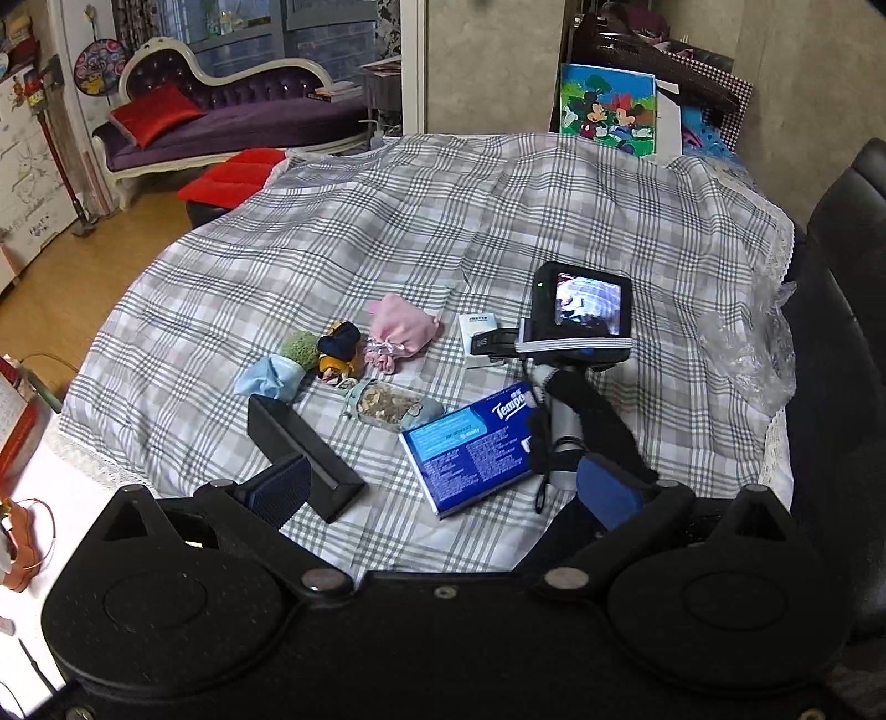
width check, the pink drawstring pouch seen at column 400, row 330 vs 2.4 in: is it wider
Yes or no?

yes

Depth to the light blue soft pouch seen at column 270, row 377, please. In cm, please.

around 49 cm

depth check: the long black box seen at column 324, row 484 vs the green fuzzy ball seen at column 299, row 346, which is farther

the green fuzzy ball

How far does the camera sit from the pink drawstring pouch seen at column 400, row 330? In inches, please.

around 21 in

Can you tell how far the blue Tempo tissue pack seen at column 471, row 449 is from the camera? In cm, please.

around 42 cm

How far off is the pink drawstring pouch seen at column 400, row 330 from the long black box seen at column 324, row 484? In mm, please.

around 222 mm

